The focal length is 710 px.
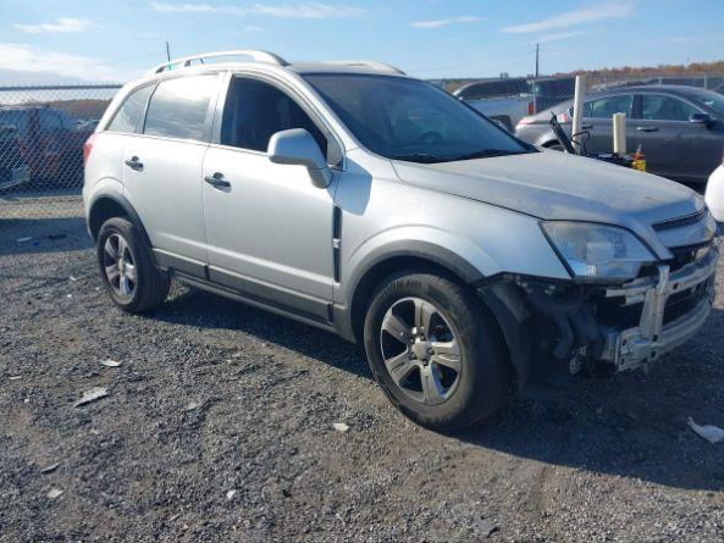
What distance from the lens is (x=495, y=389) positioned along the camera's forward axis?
11.1 ft

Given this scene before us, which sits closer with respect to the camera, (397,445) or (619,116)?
(397,445)

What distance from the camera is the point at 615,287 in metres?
3.15

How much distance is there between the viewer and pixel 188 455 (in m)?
3.53

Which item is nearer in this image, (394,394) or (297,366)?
(394,394)

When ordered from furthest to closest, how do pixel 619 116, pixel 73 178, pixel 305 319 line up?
pixel 73 178
pixel 619 116
pixel 305 319

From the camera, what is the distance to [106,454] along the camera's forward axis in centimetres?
357

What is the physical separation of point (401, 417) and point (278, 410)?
0.69 meters

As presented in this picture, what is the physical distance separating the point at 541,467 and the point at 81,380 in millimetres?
2883

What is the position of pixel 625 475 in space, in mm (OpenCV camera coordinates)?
(1196, 925, 3224)

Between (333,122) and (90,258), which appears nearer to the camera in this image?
(333,122)

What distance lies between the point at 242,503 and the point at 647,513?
1709 millimetres

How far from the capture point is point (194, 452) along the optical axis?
3561mm

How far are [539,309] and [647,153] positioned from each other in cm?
713

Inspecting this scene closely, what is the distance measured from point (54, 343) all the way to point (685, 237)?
4.27m

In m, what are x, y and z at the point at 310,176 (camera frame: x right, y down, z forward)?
(-0.28, -0.53, 3.94)

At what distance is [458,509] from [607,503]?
0.63 meters

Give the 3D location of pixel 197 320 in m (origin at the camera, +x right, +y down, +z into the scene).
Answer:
(-1.28, 0.38, 5.58)

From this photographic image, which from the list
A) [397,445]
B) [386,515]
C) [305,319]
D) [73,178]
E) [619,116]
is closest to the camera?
[386,515]

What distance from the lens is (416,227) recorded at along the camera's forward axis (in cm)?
353

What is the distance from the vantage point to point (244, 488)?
322cm

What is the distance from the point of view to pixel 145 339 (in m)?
5.21

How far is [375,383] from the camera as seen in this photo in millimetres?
4282
